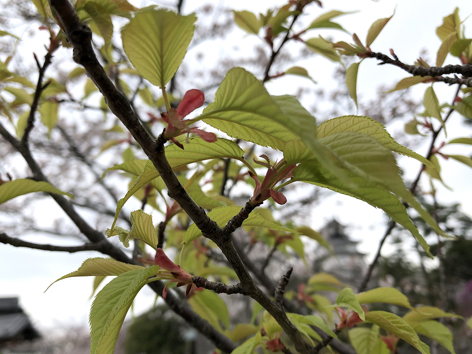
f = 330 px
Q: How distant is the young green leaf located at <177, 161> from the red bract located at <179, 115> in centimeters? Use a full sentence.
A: The vector from the red bract located at <179, 115> to the young green leaf located at <177, 161> has a length of 2.6 cm.
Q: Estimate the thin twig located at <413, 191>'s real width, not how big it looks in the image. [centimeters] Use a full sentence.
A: The physical width of the thin twig located at <413, 191> comes out to 0.6 cm.
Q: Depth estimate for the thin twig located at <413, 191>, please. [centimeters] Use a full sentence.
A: In camera coordinates, the thin twig located at <413, 191> has a depth of 42.0 cm.
